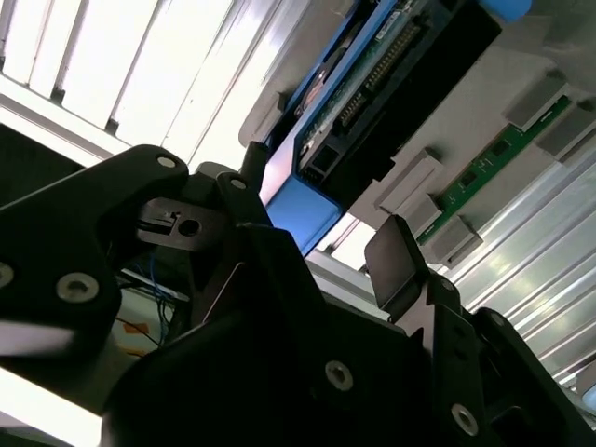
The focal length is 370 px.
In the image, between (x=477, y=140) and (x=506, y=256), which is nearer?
(x=477, y=140)

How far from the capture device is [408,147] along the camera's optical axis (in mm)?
270

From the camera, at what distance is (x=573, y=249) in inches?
12.86

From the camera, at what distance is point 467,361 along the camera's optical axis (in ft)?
0.272

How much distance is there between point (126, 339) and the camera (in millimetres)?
1355

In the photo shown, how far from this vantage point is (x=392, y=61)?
107mm

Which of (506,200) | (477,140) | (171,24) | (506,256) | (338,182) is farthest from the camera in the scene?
(506,256)

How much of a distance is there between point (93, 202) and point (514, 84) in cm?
26.9

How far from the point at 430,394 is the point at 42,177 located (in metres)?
1.421

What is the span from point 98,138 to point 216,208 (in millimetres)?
219

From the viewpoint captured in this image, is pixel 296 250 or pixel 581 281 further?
pixel 581 281

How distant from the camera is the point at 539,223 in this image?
31.3 cm

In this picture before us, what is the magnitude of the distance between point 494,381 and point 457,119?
205mm

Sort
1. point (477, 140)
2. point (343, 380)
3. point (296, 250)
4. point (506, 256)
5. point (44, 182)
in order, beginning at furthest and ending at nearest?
1. point (44, 182)
2. point (506, 256)
3. point (477, 140)
4. point (296, 250)
5. point (343, 380)

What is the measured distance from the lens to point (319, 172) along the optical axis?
0.401ft

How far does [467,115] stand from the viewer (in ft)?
0.845

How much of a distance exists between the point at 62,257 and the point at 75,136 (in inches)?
10.02

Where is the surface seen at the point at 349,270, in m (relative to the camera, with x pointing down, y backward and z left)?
(0.045, -0.340, -0.048)

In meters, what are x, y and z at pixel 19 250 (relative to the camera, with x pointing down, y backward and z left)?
(0.005, -0.061, 0.047)

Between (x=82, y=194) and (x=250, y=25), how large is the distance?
198 millimetres

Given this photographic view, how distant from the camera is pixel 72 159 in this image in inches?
11.06

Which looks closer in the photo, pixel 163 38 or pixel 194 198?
pixel 194 198

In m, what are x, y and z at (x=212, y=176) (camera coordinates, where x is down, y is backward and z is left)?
(-0.015, -0.119, 0.027)
